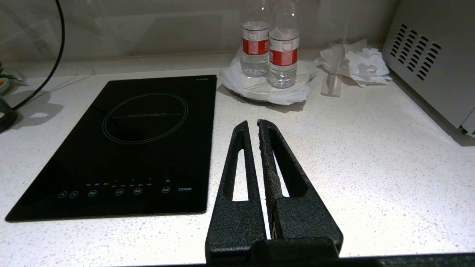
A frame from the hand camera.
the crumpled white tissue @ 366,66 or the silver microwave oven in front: silver microwave oven
